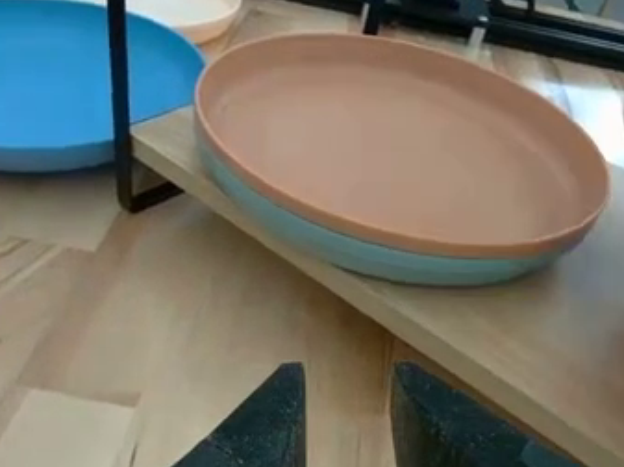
Input: What is the forward (approach-axis) distance from the jaw tips to the pale blue plate at (352, 247) (millimetres)?
Output: About 108 mm
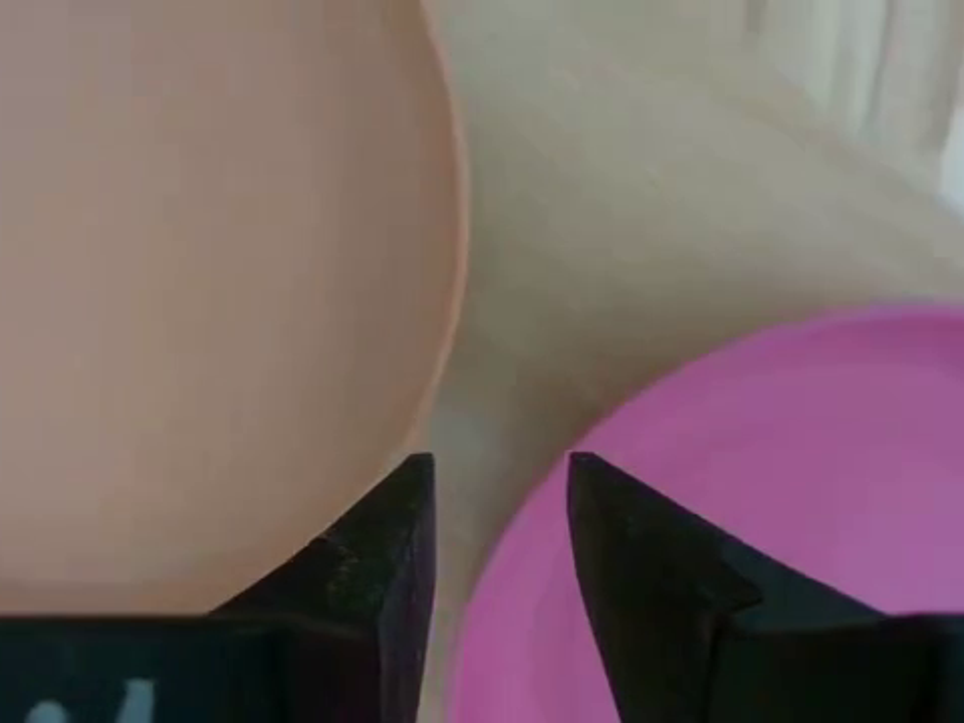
Input: What is the forward (approach-axis) distance from the jaw tips to the magenta plate at (814, 505) (millimetres)?
Output: About 51 mm
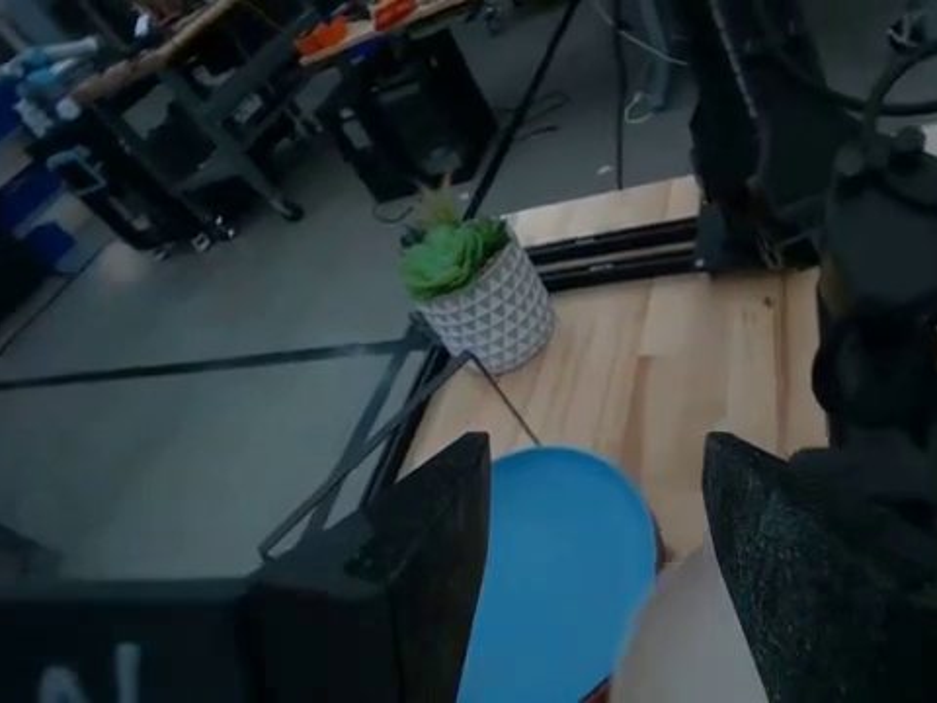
Input: What is the forward (approach-axis) distance from the jaw tips to the blue plate at (557, 567) (millimetres)?
Output: About 279 mm
